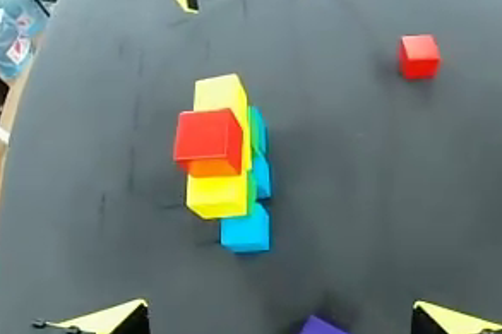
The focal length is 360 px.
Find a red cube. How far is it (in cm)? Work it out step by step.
Pixel: (211, 134)
Edges: (208, 112), (208, 175)
Size in the image = 175 - 112 = 63 px
Physical size ≈ 3.5 cm
Depth = focal length × physical size / size in the image = 360 × 3.5 / 63 = 20.0 cm
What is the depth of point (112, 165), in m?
0.339
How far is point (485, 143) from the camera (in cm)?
28.1
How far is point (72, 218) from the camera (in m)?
0.324
